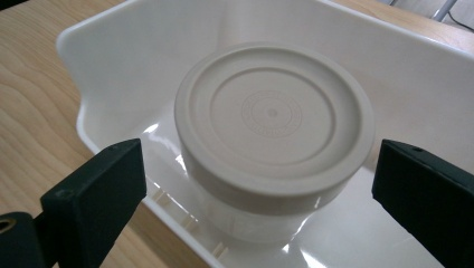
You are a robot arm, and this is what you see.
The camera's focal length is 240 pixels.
the lid observed depth (mm): 97
width across the lid (mm): 74
3D distance between the tray at pixel x=131, y=50 and the lid at pixel x=274, y=115 (mm): 108
